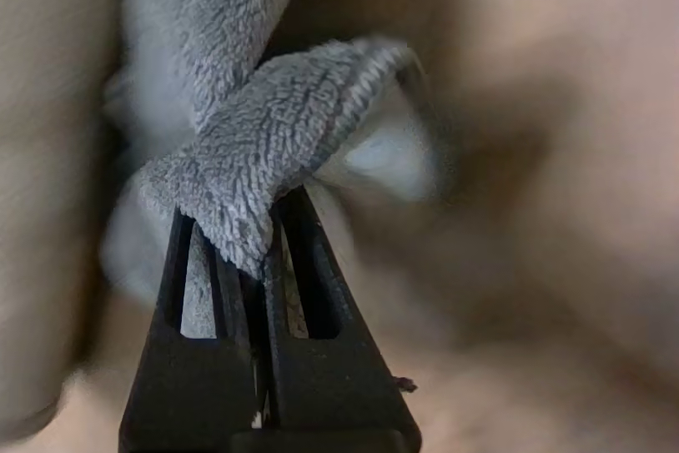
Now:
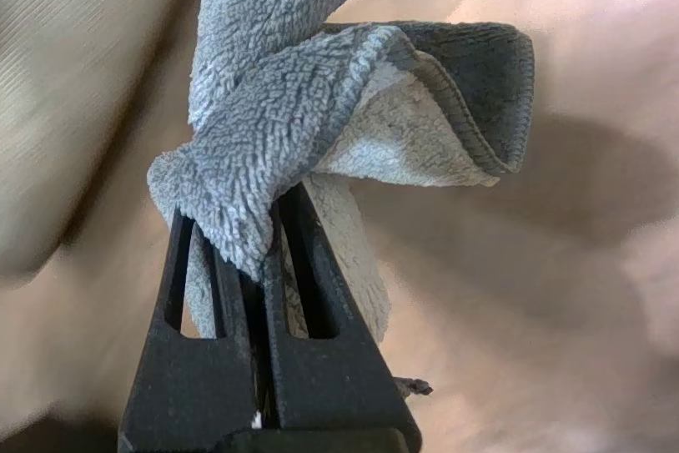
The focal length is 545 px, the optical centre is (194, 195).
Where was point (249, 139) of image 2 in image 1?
moved
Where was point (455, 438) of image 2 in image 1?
out of view
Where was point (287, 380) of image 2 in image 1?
on the gripper
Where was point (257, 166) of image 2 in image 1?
moved
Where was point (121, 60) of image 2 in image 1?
[53, 93]
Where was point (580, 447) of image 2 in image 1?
out of view
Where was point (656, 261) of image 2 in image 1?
out of view
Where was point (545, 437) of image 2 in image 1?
out of view
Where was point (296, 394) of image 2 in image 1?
on the gripper
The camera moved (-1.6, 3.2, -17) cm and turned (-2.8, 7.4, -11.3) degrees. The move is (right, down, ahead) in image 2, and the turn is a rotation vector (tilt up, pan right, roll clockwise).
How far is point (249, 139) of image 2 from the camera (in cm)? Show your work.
Same point in image 1: it moved, so can't triangulate
Depth by eye ≈ 9.7 cm
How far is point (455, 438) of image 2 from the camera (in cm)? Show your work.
Same point in image 1: out of view, so can't triangulate
Depth by eye ≈ 32.6 cm
